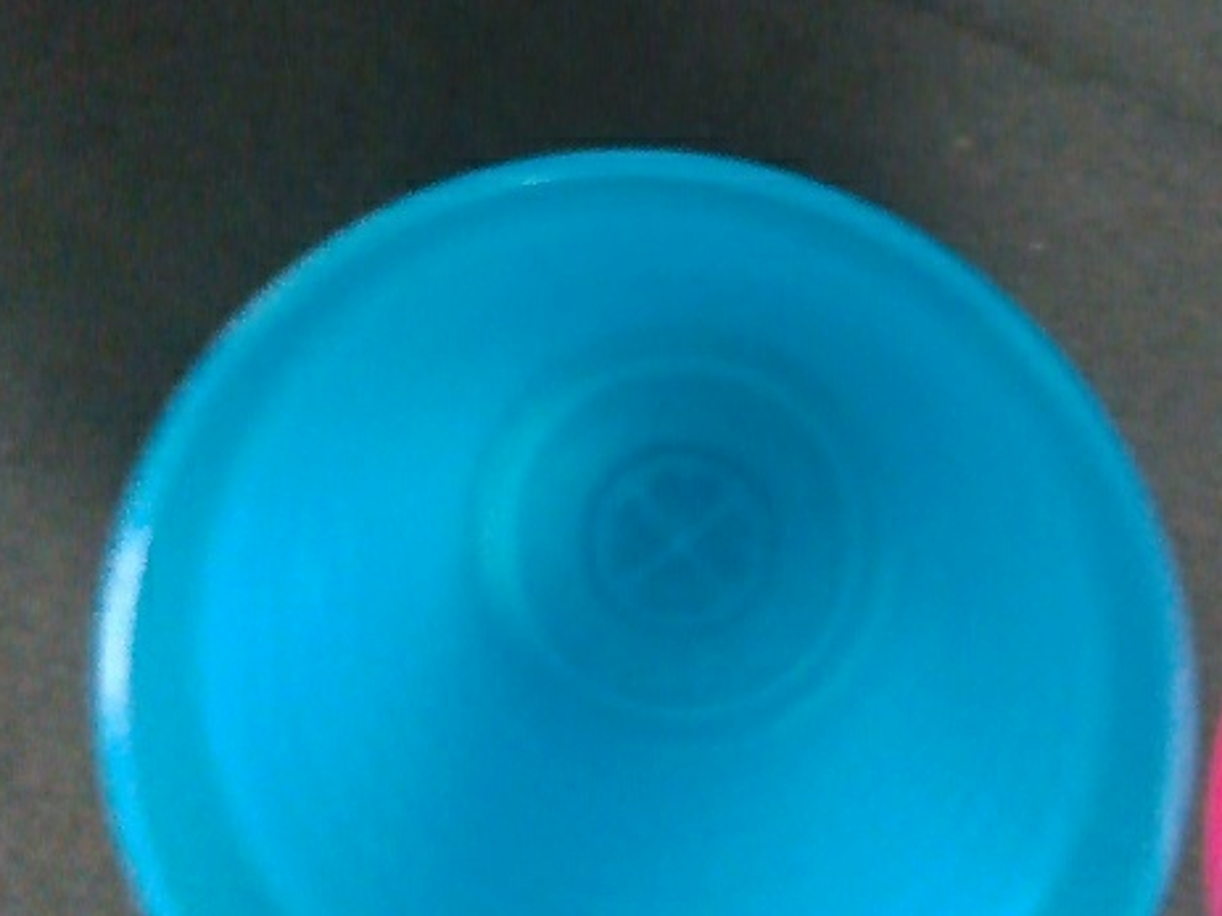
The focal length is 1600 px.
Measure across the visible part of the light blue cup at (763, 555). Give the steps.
Actual size ≈ 7.9 cm
Edge pixels: (109, 555), (1165, 555)
Size in the image = 1165 - 109 = 1056 px
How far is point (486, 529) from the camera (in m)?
0.196
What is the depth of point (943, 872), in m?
0.146
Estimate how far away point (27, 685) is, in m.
0.216
